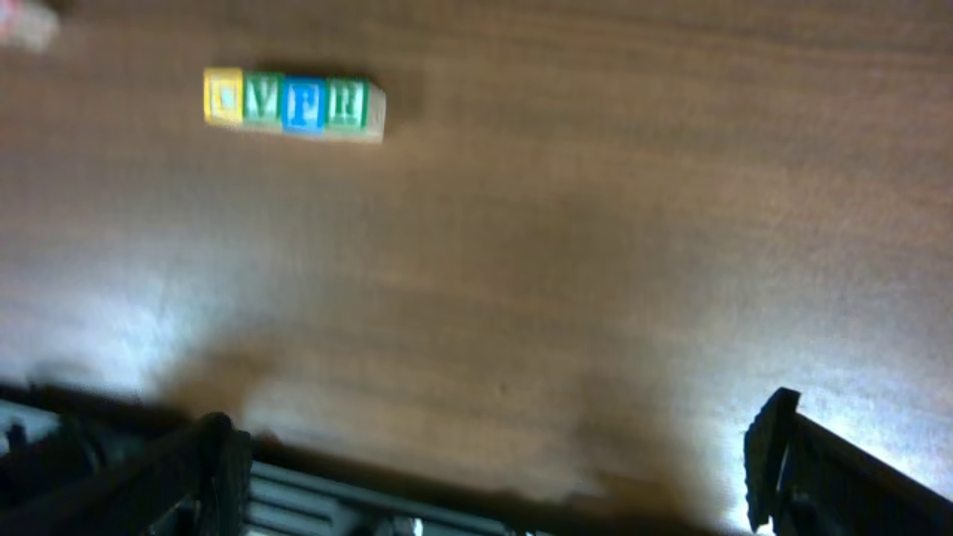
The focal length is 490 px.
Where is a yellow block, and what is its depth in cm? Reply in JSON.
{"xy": [224, 79], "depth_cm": 33.1}
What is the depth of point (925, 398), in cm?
29.1
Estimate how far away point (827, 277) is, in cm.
29.5
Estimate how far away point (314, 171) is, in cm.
35.6
